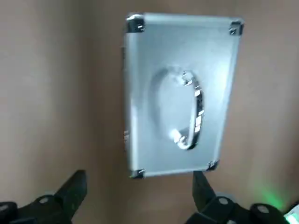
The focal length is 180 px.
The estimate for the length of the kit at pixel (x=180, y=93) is 24.1 centimeters.
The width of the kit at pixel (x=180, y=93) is 15.9 centimeters.
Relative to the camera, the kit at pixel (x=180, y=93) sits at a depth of 25.9 centimeters.
